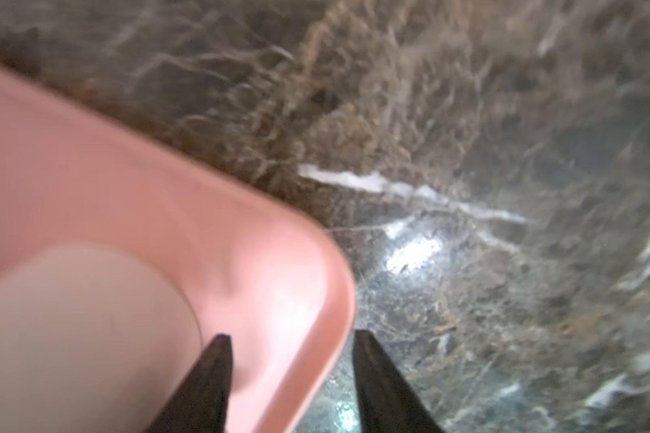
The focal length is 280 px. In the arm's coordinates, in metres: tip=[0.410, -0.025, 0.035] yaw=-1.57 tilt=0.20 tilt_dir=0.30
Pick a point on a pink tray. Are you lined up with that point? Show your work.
Pink tray: at (22, 174)
Going straight down, the gripper lands at: (292, 316)
Offset right in the image ~ -0.093 m
Offset up in the image ~ 0.053 m
Image right, in the arm's axes = (cos(yaw), sin(yaw)) = (cos(-1.57), sin(-1.57)) = (0.001, -1.000)
Image up, in the arm's axes = (-sin(yaw), cos(yaw)) = (1.000, 0.001)
Move = offset right * image right + offset up * image up = -0.093 * (0.001, -1.000) + 0.053 * (1.000, 0.001) = (0.053, 0.093) m
Goal = tip + move = (0.410, -0.025) + (0.053, 0.093) = (0.463, 0.068) m
Length of the move = sqrt(0.053**2 + 0.093**2) = 0.107 m
Lined up (within 0.02 m)? 0.107 >= 0.02, so no
